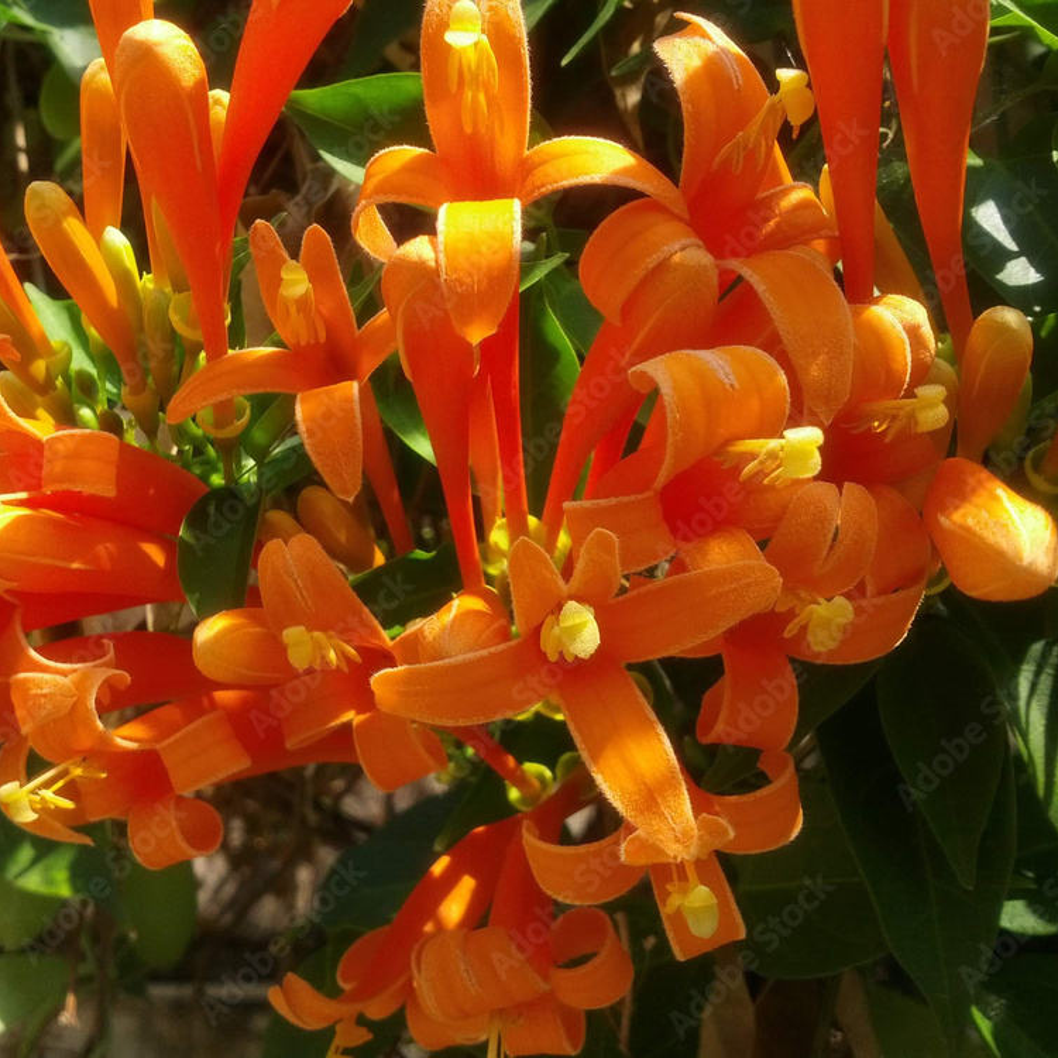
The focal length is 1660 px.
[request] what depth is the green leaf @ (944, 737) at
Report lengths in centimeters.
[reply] 19.1
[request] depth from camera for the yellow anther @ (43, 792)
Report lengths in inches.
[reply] 7.3
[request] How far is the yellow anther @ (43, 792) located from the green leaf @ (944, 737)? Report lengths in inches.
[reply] 4.0
